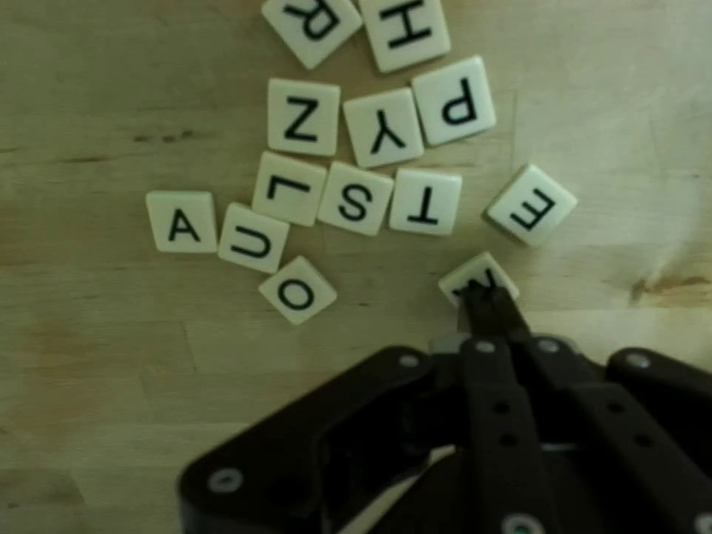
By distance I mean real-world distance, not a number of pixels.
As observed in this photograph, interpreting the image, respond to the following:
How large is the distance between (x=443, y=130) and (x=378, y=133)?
0.017 meters

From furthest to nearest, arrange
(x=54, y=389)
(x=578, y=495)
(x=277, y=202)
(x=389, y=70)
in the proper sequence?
(x=54, y=389) > (x=277, y=202) > (x=389, y=70) > (x=578, y=495)

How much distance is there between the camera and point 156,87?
14.9 centimetres

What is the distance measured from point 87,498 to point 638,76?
257mm

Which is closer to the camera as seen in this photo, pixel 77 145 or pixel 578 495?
pixel 578 495

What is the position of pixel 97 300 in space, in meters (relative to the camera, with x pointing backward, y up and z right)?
(-0.185, -0.011, -0.086)

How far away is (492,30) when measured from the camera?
0.444 feet

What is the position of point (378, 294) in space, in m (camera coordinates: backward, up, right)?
(-0.176, -0.009, 0.007)

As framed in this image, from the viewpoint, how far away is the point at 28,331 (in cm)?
19.4

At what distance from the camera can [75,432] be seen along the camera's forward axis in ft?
0.710

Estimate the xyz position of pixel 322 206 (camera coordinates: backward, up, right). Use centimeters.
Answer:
(-15.8, 1.7, -0.9)

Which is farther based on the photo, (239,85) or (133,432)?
(133,432)

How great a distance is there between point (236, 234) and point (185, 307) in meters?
0.037

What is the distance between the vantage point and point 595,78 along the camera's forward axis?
0.139m

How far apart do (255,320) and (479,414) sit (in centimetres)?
10.6

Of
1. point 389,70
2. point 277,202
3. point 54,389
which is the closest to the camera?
point 389,70

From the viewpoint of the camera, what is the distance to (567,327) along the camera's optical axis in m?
0.177

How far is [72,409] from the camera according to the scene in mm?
211

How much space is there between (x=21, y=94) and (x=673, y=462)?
17.5cm

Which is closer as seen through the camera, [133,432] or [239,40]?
[239,40]

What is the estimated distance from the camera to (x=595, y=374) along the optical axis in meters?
0.119

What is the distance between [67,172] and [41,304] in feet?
0.168

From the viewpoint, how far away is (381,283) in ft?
0.570
